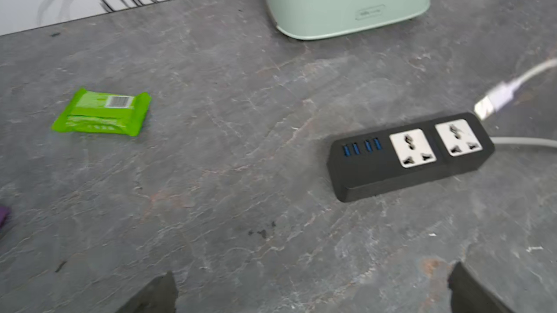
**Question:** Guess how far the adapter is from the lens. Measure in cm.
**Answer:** 27

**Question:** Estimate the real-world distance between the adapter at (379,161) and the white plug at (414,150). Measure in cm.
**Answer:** 4

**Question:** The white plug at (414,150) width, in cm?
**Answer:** 3

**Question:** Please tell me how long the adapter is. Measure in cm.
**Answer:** 16

